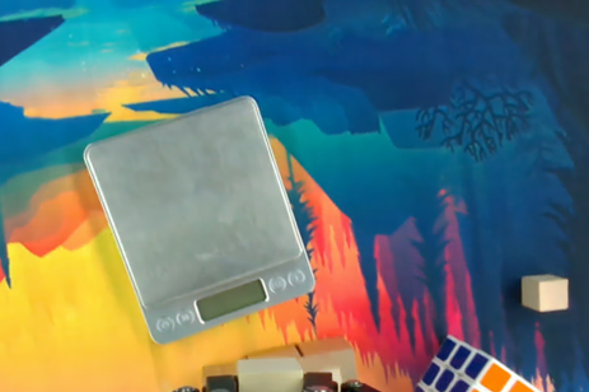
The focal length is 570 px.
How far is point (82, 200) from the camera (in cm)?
34.6
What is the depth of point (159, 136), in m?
0.336
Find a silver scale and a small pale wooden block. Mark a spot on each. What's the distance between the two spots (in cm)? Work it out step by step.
Silver scale: pixel (185, 173), depth ≈ 33.9 cm
Small pale wooden block: pixel (543, 288), depth ≈ 37.0 cm
Difference in the image plane ≈ 23.6 cm
Depth difference = 37.0 − 33.9 = 3.1 cm
Distance = √(difference in the image plane² + depth difference²) = √(23.6² + 3.1²) = 23.8 cm
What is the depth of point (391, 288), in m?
0.377
